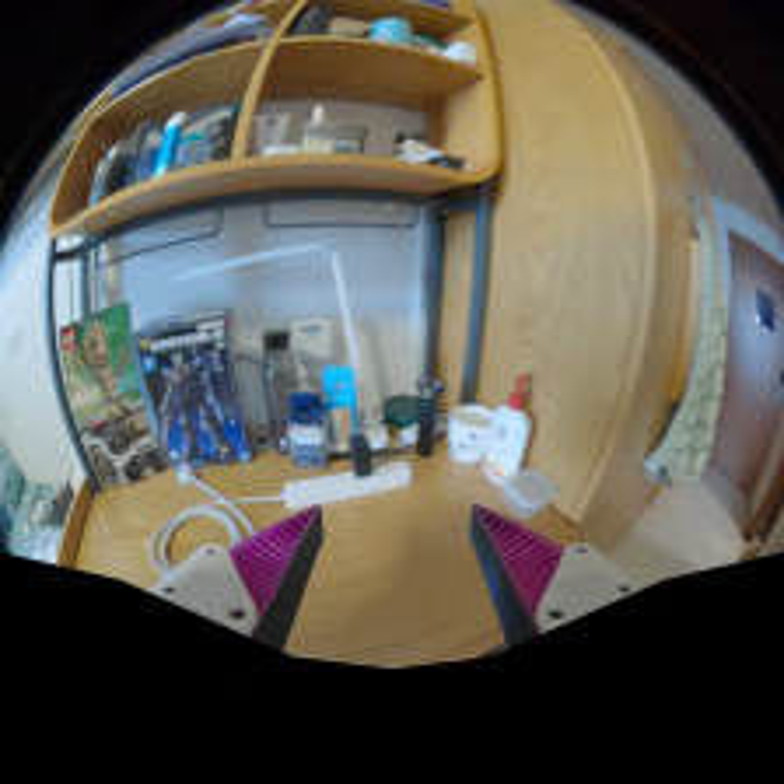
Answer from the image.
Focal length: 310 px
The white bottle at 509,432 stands 15.0 centimetres high.
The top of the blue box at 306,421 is 13.7 centimetres above the tabletop.
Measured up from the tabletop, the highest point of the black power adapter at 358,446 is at 9.3 centimetres.
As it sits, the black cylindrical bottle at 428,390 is 15.8 centimetres tall.
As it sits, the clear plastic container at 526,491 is 4.0 centimetres tall.
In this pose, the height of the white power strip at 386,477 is 2.7 centimetres.
